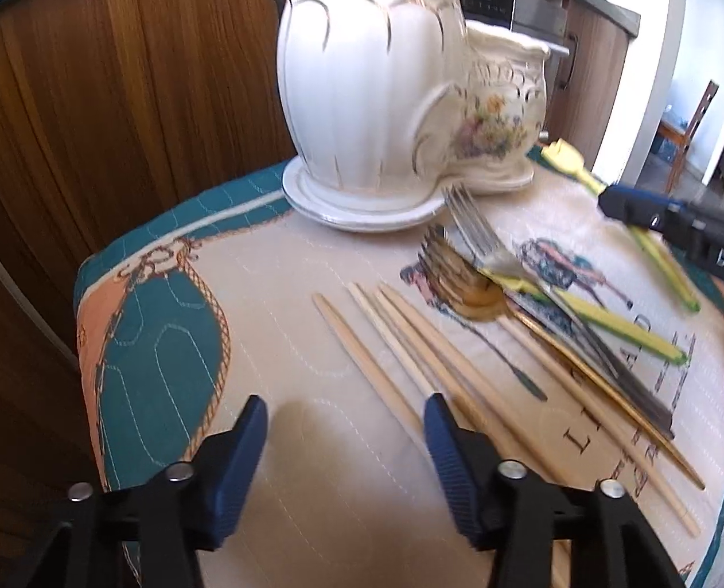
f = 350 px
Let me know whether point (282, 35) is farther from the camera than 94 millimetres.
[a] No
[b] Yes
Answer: [b]
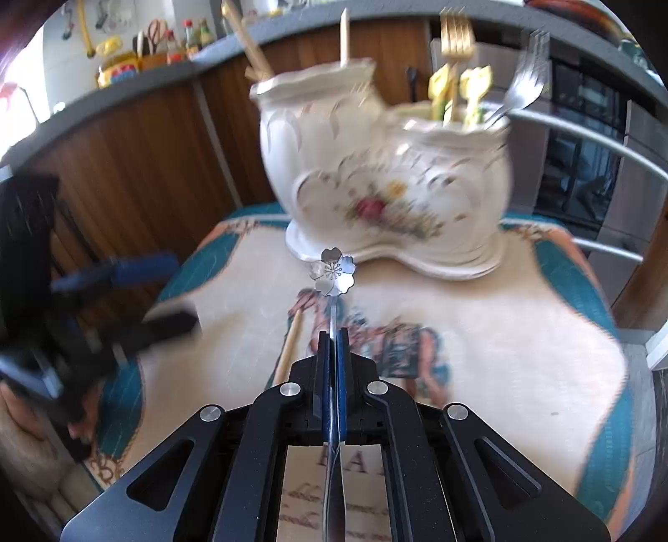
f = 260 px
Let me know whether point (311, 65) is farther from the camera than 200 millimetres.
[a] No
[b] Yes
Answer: [b]
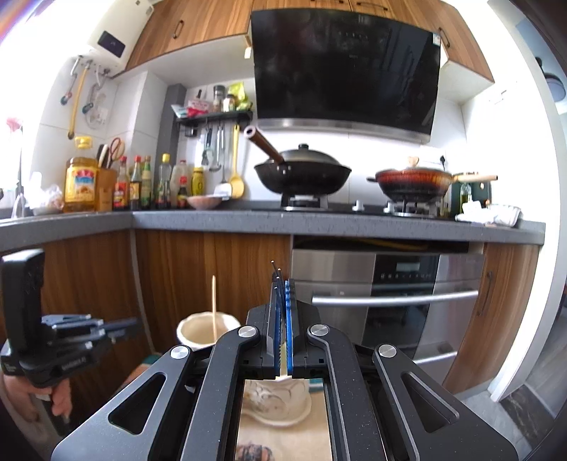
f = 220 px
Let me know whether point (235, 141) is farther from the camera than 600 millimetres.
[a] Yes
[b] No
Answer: [a]
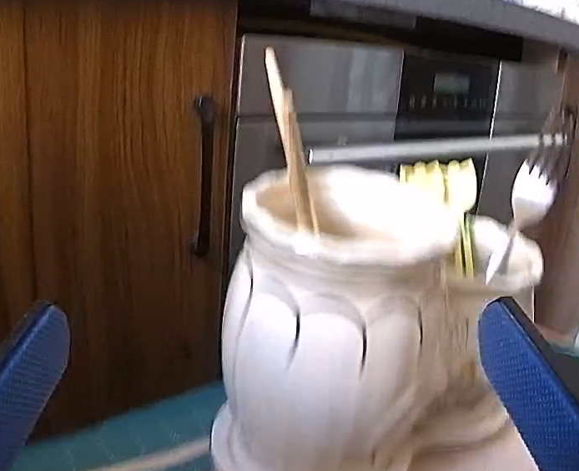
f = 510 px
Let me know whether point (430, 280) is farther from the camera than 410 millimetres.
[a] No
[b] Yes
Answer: [a]
